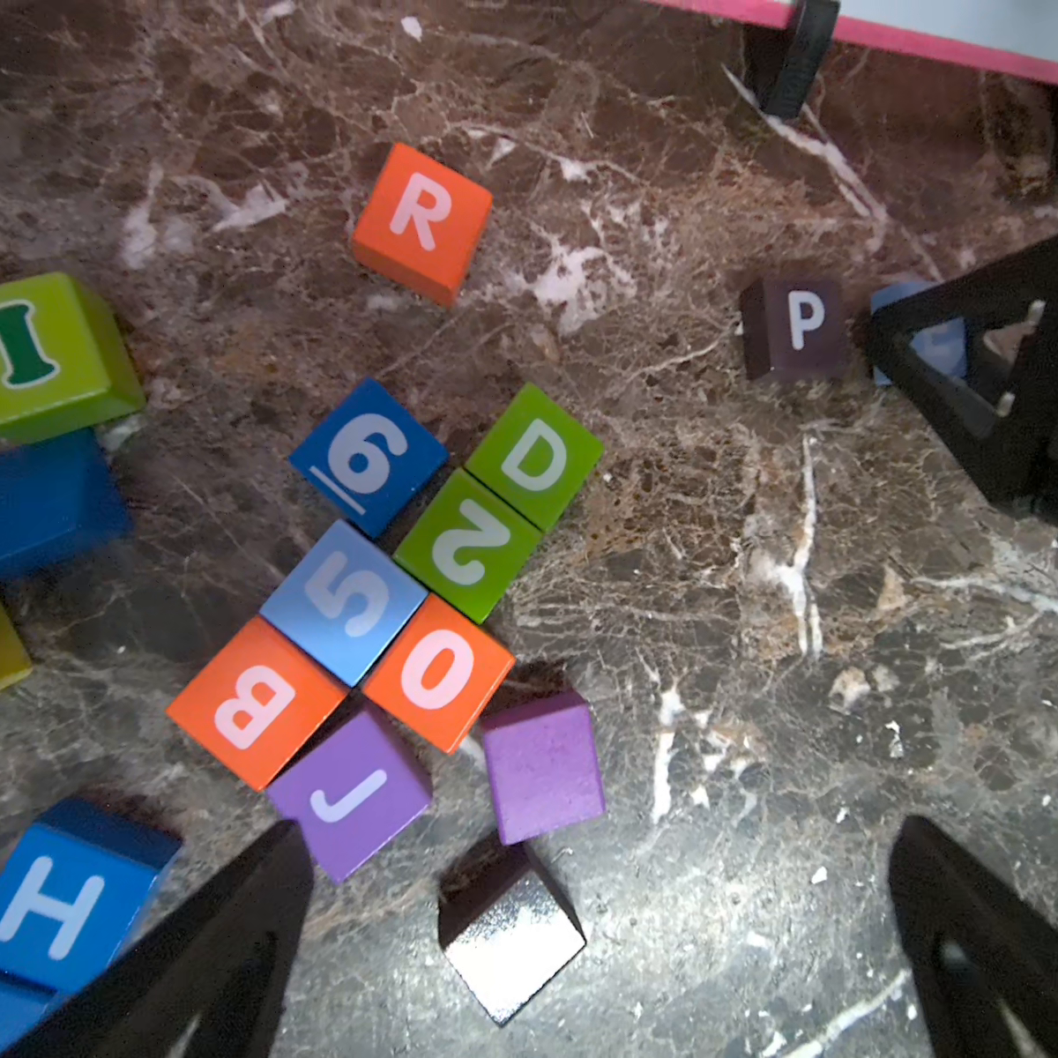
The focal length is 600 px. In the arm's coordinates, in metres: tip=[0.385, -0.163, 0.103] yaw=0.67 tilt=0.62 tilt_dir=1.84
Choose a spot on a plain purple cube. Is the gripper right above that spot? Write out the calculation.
Plain purple cube: pixel (538, 740)
Spot straight below the gripper: (528, 736)
Gap right in the image ≈ 0.003 m
Gap up in the image ≈ -0.001 m
Image right, in the arm's axes = (cos(yaw), sin(yaw)) = (cos(0.67), sin(0.67)) = (0.784, 0.621)
Image up, in the arm's axes = (-sin(yaw), cos(yaw)) = (-0.621, 0.784)
Move = gap right · image right + gap up · image up = 0.003 · (0.784, 0.621) + (-0.001) · (-0.621, 0.784) = (0.003, 0.001) m
Target = tip + move = (0.385, -0.163) + (0.003, 0.001) = (0.388, -0.162) m
Length of the move = √(0.003² + 0.001²) = 0.003 m
Lined up (within 0.02 m)? 0.003 < 0.02, so yes
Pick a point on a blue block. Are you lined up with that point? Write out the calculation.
Blue block: pixel (368, 457)
Spot straight below the gripper: (528, 736)
Gap right in the image ≈ -0.043 m
Gap up in the image ≈ 0.071 m
Image right, in the arm's axes = (cos(yaw), sin(yaw)) = (cos(0.67), sin(0.67)) = (0.784, 0.621)
Image up, in the arm's axes = (-sin(yaw), cos(yaw)) = (-0.621, 0.784)
Move = gap right · image right + gap up · image up = -0.043 · (0.784, 0.621) + 0.071 · (-0.621, 0.784) = (-0.078, 0.029) m
Target = tip + move = (0.385, -0.163) + (-0.078, 0.029) = (0.307, -0.134) m
Length of the move = √((-0.078)² + 0.029²) = 0.083 m
Lined up (within 0.02 m)? 0.083 ≥ 0.02, so no
